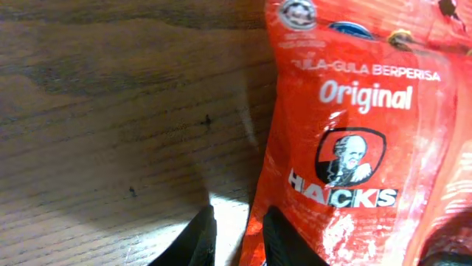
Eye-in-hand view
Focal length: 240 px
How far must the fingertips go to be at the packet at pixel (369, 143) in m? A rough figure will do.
0.06 meters.
